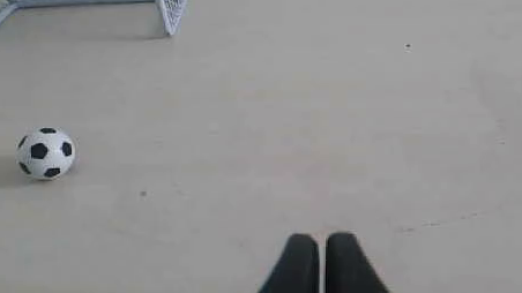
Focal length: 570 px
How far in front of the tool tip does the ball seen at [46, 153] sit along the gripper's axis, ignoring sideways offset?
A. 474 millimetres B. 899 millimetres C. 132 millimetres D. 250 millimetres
D
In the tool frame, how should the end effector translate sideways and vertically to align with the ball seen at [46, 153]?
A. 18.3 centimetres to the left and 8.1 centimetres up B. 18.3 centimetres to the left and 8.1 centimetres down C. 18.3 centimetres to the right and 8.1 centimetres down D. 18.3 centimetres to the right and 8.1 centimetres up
B
